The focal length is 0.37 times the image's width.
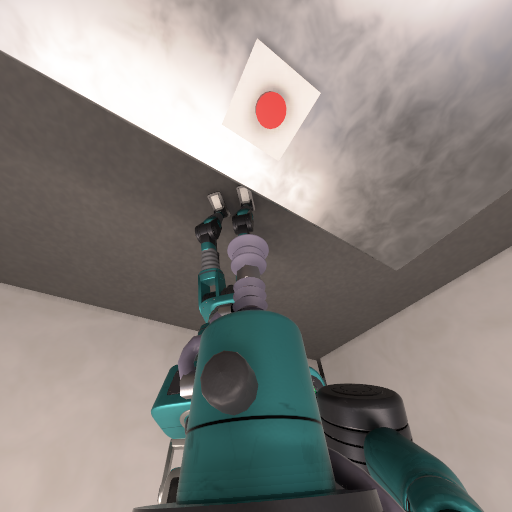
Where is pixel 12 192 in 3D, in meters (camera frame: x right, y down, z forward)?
(-1.581, -0.412, 1.340)

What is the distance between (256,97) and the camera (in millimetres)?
334

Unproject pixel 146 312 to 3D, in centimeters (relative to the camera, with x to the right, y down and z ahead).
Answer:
(-118.4, 61.1, 223.1)

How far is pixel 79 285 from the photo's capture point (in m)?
1.922

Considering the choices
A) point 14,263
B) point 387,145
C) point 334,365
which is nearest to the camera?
point 387,145

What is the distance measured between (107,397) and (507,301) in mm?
3407

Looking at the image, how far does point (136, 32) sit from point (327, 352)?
3.459 m

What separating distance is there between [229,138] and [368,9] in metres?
0.265

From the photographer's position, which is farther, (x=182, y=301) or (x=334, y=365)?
(x=334, y=365)

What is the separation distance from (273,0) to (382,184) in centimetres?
36.9

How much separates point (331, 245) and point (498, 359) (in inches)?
62.18

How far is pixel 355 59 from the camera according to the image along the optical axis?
1.075 ft

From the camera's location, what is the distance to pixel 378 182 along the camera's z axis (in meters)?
0.460

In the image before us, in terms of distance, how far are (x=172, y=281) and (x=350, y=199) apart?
1.803 meters

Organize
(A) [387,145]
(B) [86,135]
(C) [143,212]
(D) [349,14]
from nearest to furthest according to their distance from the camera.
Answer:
1. (D) [349,14]
2. (A) [387,145]
3. (B) [86,135]
4. (C) [143,212]

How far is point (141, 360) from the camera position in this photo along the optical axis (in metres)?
2.012

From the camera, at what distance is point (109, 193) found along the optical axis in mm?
1368

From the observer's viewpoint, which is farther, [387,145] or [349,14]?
[387,145]

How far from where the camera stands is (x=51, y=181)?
1304 millimetres

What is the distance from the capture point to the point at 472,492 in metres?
1.510

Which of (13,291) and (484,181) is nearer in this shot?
(484,181)

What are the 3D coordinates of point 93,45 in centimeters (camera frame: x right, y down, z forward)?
(-24.2, -31.3, 30.7)

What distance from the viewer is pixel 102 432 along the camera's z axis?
1.569m
